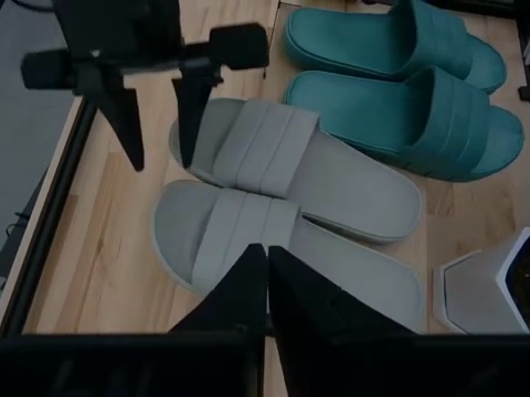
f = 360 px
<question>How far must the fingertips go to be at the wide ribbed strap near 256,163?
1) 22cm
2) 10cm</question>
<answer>1</answer>
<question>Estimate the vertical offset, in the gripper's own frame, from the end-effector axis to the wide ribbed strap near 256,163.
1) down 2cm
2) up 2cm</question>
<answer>1</answer>
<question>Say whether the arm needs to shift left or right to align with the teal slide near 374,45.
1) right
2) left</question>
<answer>1</answer>
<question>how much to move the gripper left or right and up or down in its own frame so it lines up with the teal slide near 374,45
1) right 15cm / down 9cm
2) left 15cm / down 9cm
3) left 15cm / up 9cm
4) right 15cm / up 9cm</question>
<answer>4</answer>
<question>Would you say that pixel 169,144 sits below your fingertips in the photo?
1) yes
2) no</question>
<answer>2</answer>
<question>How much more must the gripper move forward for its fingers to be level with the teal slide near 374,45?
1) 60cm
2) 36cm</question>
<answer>2</answer>
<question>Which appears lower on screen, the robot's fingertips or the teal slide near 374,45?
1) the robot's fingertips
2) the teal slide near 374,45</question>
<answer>1</answer>
